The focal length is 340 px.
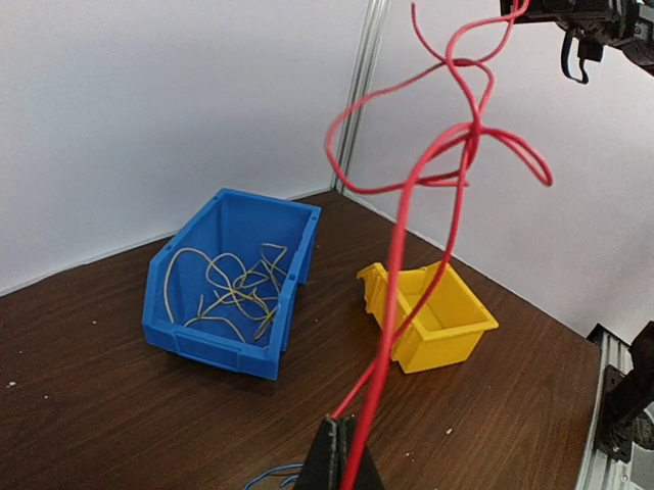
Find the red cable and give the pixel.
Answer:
(393, 305)

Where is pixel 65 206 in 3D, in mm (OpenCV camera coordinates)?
(-407, -73, 406)

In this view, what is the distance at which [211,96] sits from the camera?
0.51 metres

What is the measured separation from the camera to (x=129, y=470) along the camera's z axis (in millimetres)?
234

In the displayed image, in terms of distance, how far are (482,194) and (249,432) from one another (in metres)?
0.60

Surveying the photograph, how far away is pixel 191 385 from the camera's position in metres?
0.33

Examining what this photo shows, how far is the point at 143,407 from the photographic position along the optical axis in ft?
0.96

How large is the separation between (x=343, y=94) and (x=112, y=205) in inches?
21.84

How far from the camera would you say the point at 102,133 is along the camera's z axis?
1.326ft

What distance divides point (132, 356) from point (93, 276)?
0.18m

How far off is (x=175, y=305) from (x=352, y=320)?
0.772 feet

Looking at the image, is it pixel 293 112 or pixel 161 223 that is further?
pixel 293 112

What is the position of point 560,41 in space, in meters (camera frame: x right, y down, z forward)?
(0.404, -0.385, 0.446)

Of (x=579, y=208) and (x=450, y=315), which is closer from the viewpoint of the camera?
(x=450, y=315)

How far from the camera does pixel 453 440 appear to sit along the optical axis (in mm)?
330

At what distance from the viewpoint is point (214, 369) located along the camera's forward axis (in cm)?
35.7

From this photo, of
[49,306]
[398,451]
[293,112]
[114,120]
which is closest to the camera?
[398,451]

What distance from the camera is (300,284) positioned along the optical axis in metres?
0.51
